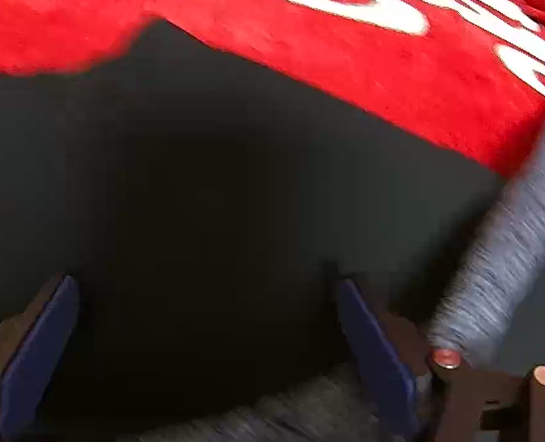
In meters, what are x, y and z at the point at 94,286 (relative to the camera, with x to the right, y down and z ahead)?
(-0.055, 0.022, 0.113)

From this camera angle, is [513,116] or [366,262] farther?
[513,116]

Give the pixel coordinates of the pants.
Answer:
(154, 189)

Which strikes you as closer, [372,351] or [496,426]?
[496,426]

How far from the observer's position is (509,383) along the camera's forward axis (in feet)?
0.243

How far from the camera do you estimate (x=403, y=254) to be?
136mm

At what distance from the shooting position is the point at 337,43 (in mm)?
207

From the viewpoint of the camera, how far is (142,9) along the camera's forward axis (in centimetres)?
19.5

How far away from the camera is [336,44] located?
0.676ft

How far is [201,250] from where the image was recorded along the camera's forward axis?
124 mm

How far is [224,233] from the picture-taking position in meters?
0.127

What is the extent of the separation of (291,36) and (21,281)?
0.184 meters

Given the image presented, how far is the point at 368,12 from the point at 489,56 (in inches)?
4.13

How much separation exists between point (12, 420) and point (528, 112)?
307 mm

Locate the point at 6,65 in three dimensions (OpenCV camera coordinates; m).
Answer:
(-0.140, -0.081, 0.160)

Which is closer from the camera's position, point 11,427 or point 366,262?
point 11,427

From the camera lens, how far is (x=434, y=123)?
192mm

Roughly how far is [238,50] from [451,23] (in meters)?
0.185
